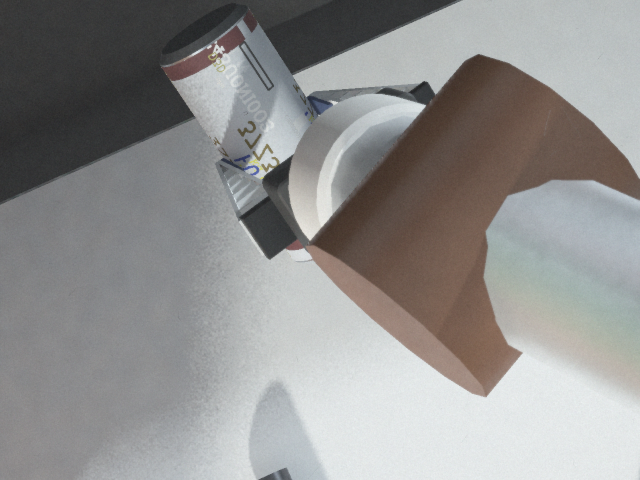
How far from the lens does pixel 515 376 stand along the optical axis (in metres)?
0.953

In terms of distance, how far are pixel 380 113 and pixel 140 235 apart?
356mm

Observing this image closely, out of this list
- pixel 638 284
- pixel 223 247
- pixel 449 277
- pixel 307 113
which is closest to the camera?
pixel 638 284

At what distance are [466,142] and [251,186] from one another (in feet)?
0.720

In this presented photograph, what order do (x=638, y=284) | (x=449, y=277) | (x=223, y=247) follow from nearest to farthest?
(x=638, y=284), (x=449, y=277), (x=223, y=247)

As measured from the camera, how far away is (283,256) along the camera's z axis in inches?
38.04

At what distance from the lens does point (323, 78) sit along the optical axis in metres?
0.985

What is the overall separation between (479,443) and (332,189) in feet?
1.150

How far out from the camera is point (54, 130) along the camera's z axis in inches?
40.00

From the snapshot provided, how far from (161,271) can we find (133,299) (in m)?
0.024

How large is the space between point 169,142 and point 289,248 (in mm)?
170

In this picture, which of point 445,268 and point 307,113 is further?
point 307,113

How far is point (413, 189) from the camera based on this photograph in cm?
55.1

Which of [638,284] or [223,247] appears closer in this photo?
[638,284]

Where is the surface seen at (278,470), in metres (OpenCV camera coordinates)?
(-0.024, 0.132, 0.921)

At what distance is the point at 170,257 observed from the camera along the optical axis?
96.7cm

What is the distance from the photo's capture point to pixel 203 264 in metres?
0.966

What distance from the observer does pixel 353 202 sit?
56.6 cm

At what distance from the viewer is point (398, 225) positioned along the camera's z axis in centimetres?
54.7

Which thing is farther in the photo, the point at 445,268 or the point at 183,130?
the point at 183,130

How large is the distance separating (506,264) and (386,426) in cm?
42.5

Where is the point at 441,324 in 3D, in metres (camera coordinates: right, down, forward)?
(0.041, 0.028, 0.539)

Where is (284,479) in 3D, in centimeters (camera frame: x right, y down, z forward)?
(-2.0, 13.7, 92.1)
